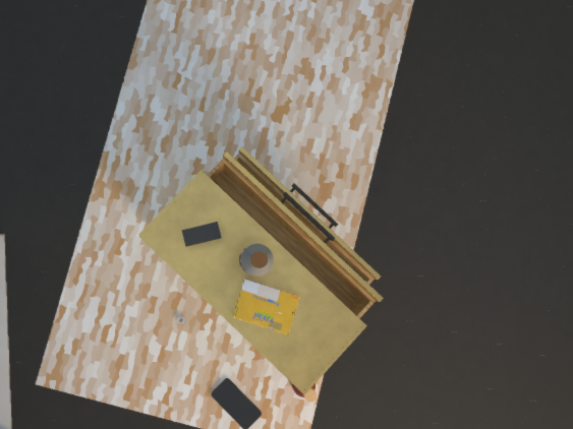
The camera's distance to the point at (390, 300) is greater than its distance to the box near (266, 306) by 1.161 m.
Looking through the camera, the bottle near (256, 259) is about 0.857 m away.
From the lens, the phone near (236, 404) is about 1.378 m away.
The depth at the block near (202, 234) is 0.987 m.
The point at (287, 363) appears at a camera distance of 1.015 m.
